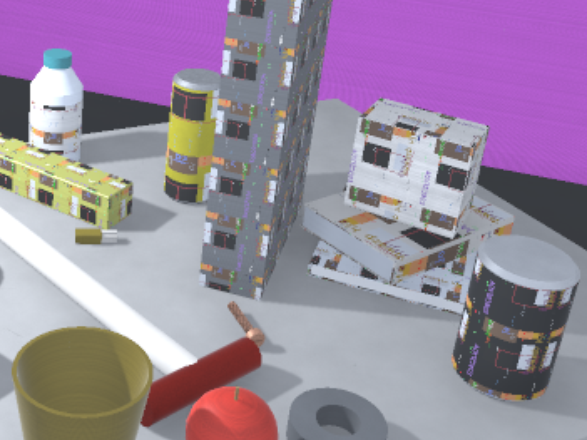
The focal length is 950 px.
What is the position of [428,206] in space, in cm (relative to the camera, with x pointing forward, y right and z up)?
(91.7, 12.4, 1.4)

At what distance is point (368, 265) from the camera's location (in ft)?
2.952

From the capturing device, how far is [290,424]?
69.7 centimetres

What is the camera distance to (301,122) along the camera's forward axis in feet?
2.878

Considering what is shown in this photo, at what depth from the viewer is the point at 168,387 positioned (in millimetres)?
693

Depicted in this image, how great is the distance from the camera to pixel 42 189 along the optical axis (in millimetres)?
934

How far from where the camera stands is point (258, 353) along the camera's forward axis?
75.2cm

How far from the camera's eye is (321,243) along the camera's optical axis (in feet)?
3.052

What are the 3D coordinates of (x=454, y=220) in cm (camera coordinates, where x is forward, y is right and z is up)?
(91.3, 14.6, 0.2)

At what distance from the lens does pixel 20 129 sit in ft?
9.281

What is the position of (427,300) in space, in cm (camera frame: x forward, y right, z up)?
(88.5, 11.7, -7.0)

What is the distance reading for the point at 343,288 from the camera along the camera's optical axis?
891mm
